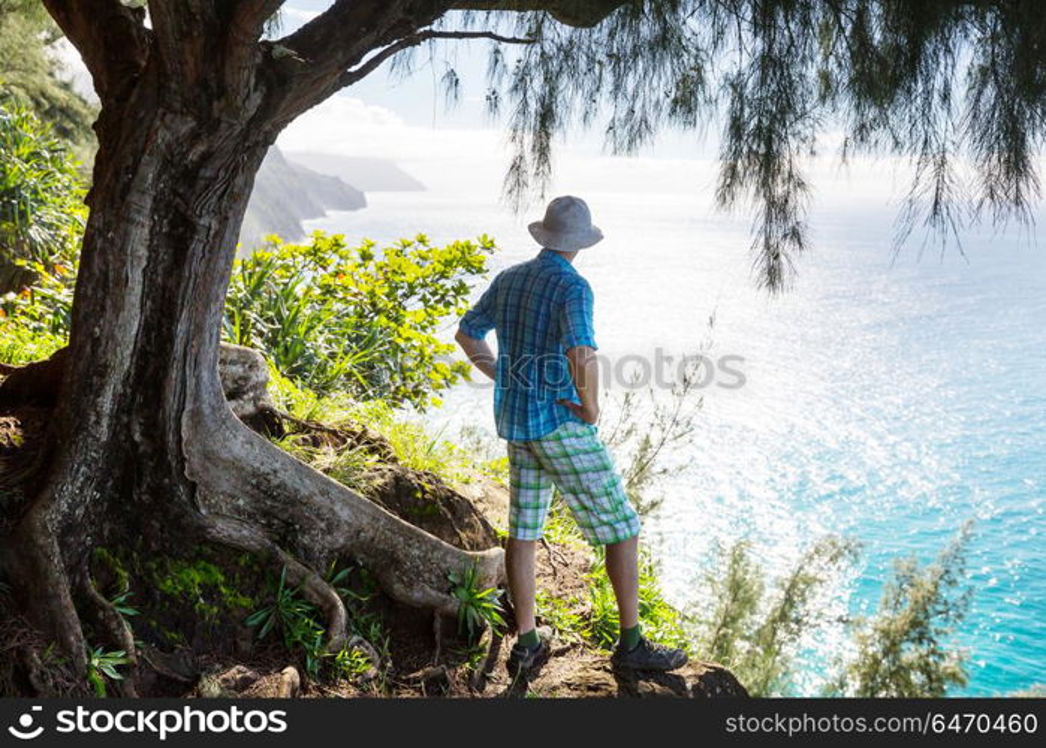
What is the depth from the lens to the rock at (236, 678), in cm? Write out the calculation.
Opposite edges: (221, 689), (258, 670)
Actual size across the line of sight ~ 13.3 cm
Size in the image = sqrt((258 - 221)**2 + (689 - 670)**2) = 42 px
Focal length ~ 1000 px
Distance from the camera = focal length * actual size / size in the image = 1000 * 13.3 / 42 = 316.7 cm
